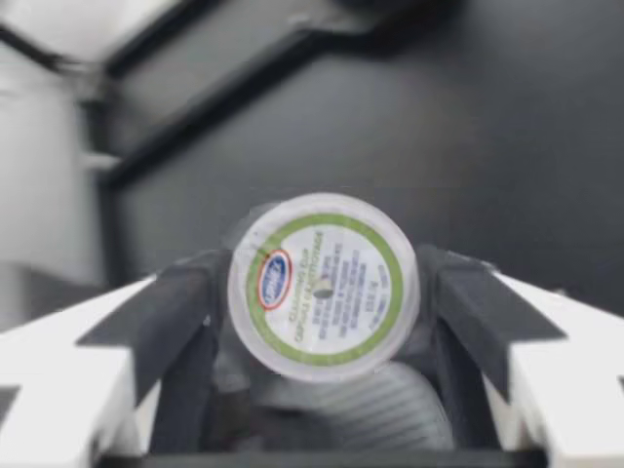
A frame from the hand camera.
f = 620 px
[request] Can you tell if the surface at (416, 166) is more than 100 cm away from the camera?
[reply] no
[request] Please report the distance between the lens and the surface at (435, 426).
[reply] 42.2 cm
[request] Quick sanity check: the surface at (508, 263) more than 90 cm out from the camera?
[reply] no
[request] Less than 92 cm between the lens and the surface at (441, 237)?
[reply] yes
